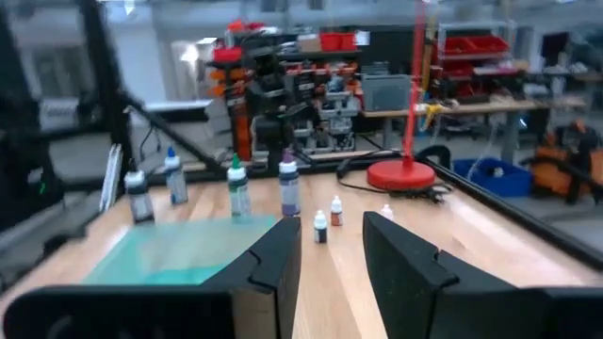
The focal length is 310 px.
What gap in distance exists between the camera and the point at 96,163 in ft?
2.35

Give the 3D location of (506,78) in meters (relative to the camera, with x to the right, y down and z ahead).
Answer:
(2.201, -1.001, 3.278)

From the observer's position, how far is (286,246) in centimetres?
7.6

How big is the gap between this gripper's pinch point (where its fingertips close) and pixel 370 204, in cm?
44.0

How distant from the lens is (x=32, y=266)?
0.37 m

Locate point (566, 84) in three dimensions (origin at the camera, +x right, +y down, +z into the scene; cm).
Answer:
(284.7, -93.8, 326.7)

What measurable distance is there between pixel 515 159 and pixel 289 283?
11.385 feet

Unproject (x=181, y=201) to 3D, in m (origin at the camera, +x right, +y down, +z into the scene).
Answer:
(-0.218, 0.056, 0.545)

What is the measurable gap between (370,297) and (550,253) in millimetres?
261

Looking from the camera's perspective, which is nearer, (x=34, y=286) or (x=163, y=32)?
(x=34, y=286)

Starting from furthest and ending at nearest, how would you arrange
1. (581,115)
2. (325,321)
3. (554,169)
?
(581,115)
(554,169)
(325,321)

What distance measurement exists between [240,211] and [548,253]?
43.6 centimetres

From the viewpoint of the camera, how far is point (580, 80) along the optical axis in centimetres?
327.1

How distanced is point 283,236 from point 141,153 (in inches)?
31.80

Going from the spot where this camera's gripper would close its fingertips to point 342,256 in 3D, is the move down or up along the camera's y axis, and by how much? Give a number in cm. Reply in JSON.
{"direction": "down", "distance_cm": 9.1}

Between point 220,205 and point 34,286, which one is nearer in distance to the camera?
point 34,286

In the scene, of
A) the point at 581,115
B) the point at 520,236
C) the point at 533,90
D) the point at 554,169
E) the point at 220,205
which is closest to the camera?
the point at 520,236

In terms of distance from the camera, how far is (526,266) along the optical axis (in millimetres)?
369

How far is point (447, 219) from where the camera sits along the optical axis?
1.579 ft

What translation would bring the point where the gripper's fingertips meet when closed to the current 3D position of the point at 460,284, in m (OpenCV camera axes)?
(0.020, 0.003, -0.051)

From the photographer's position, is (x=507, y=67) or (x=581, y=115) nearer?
(x=581, y=115)

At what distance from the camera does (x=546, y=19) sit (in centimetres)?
345.1

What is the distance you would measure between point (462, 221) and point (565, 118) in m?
3.38

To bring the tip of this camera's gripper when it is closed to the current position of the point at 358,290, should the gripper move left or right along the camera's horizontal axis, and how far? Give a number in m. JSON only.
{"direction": "right", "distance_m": 0.049}

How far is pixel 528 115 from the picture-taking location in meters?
3.09

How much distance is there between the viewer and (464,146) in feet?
10.70

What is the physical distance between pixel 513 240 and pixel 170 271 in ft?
1.50
